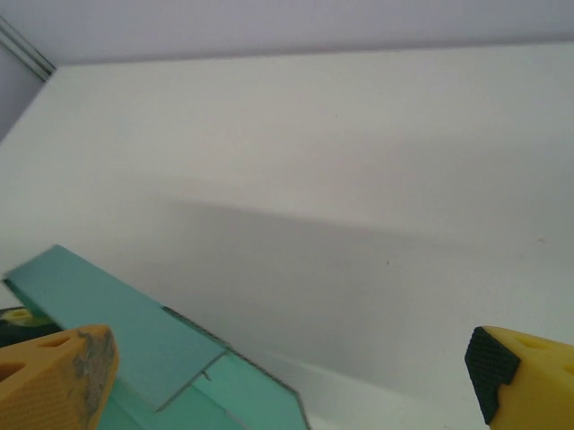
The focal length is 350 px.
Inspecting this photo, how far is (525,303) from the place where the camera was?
10.45 inches

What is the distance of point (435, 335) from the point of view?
27.3 cm

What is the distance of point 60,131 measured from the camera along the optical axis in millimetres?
575

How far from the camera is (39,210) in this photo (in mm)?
493

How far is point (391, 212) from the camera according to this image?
333 mm

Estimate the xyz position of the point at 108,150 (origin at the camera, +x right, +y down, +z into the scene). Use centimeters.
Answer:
(-26.3, -9.3, 51.0)

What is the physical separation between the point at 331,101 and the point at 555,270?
11.18 inches

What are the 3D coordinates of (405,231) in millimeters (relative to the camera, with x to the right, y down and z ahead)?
(107, 16, 320)

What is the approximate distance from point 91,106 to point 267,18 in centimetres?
34.0

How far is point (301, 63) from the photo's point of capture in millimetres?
474

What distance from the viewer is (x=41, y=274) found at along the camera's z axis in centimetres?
20.7

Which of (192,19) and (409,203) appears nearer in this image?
(409,203)

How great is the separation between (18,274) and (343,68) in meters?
0.40

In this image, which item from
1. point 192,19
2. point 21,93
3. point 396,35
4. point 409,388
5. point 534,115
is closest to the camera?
point 409,388

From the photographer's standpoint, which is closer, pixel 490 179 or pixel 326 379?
pixel 326 379

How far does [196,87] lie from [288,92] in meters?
0.15

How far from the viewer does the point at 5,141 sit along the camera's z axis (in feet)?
2.01
